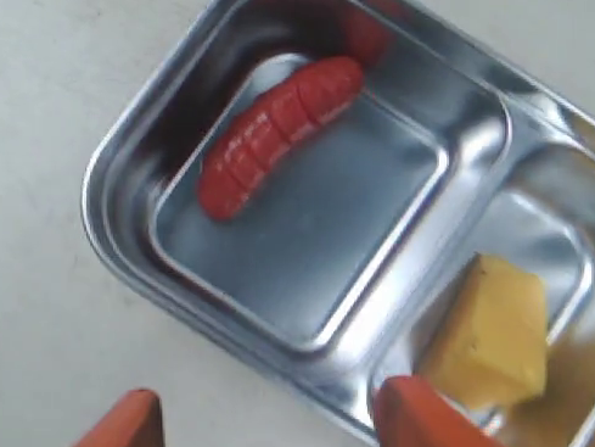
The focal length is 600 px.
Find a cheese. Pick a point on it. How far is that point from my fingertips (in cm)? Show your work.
Where the fingertips would meet: pixel (280, 435), depth ≈ 12.0 cm
Cheese: pixel (487, 353), depth ≈ 23.2 cm
Ahead = object depth - fingertip depth = 23.2 - 12.0 = 11.2 cm
Right of the fingertips ≈ 8.1 cm
Down from the fingertips ≈ 0.0 cm
Total distance = sqrt(ahead^2 + right^2 + down^2) = sqrt(11.2^2 + 8.1^2 + 0.0^2) = 13.8 cm
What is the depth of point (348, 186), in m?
0.28
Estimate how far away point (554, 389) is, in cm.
25.7
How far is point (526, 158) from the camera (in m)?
0.26
